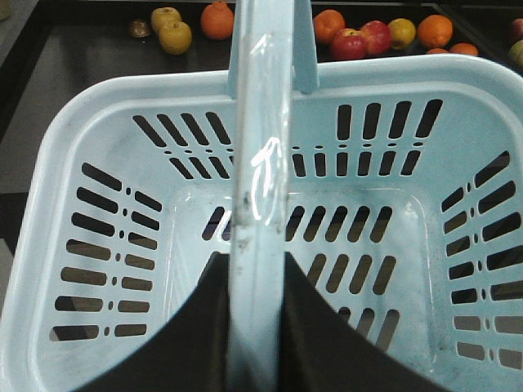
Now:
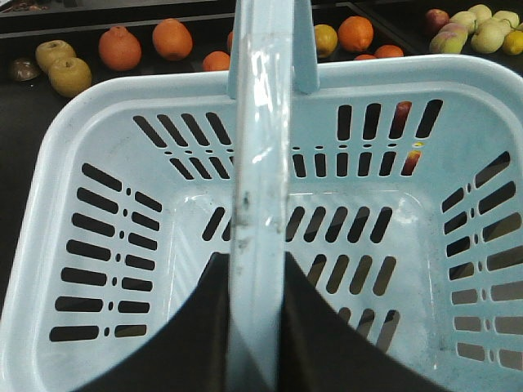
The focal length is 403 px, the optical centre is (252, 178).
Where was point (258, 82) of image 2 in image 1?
moved
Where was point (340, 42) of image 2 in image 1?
[417, 36]
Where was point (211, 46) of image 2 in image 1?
hidden
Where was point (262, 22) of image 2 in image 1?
moved
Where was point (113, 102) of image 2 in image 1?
moved
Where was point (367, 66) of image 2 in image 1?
moved
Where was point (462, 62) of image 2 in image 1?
moved
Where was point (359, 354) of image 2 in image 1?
on the gripper
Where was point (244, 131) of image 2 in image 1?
moved
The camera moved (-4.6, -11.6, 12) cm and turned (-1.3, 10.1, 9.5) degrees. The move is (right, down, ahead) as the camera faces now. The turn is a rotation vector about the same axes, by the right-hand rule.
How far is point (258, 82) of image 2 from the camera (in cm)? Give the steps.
Match in image 1: it moved, so can't triangulate
Estimated depth: about 10.5 cm
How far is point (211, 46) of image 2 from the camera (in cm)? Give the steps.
Match in image 1: hidden, so can't triangulate
Estimated depth: about 105.9 cm
